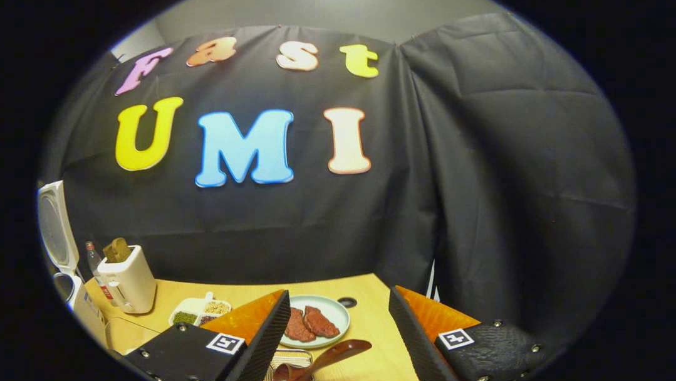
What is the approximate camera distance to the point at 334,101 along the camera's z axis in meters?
0.73

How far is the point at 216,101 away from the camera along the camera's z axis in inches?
22.57

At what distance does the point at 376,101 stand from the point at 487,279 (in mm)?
889

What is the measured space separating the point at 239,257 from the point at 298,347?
0.43 meters

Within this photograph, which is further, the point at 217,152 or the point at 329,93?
the point at 329,93

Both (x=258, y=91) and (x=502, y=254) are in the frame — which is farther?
(x=258, y=91)

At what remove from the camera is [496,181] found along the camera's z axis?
0.53m

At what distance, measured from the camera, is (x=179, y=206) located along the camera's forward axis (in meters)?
0.52

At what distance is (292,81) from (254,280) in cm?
85.2

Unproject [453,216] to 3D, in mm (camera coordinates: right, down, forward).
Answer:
(412, 95, 632)

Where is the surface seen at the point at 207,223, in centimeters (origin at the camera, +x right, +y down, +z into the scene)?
(-43.1, 11.5, 55.9)

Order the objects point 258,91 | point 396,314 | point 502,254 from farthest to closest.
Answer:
point 258,91 > point 502,254 > point 396,314

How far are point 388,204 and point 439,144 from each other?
34.6 cm

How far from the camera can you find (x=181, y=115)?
517 millimetres

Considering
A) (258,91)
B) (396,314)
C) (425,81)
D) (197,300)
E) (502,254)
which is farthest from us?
(425,81)

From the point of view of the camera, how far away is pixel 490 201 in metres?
0.55

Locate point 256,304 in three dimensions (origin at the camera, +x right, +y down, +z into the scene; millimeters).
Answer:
(-51, 79, 99)

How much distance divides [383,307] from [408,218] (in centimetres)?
40.6

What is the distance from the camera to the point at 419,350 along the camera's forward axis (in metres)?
0.06

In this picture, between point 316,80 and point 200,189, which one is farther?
point 316,80

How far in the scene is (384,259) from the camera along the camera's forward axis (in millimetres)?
716

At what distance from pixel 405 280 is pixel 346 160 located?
1.866ft

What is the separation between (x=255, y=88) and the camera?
62.8 centimetres
